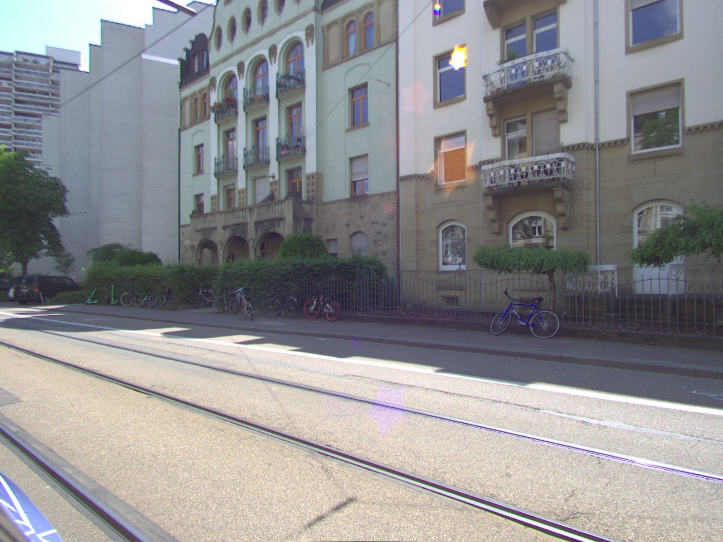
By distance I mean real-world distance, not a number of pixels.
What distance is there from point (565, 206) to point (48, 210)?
40.0m

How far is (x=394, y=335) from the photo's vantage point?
447 inches

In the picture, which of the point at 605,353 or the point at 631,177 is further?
the point at 631,177

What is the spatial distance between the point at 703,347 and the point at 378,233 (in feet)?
47.1

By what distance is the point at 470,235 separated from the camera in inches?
723

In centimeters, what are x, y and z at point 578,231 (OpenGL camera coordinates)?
(743, 130, -1532)

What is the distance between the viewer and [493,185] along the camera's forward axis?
16349mm

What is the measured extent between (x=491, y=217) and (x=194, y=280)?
45.9 feet

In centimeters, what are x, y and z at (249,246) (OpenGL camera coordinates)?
(-604, 127, -2443)

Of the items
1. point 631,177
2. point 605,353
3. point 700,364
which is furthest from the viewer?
point 631,177

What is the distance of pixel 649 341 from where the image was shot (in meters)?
9.02

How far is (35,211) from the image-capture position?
1494 inches

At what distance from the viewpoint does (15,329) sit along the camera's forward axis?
1411 centimetres

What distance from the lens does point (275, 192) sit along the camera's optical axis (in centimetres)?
2548

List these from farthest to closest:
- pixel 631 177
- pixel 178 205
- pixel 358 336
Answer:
1. pixel 178 205
2. pixel 631 177
3. pixel 358 336

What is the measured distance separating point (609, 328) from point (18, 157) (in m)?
47.2

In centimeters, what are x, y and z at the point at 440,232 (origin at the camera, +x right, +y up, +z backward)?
(343, 162, -1954)

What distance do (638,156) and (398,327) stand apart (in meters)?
9.60

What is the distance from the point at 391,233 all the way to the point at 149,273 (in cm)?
1272

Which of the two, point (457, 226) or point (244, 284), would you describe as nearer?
point (244, 284)

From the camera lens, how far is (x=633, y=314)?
37.6 feet

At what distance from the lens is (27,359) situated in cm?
866

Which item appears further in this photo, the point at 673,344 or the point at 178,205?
the point at 178,205
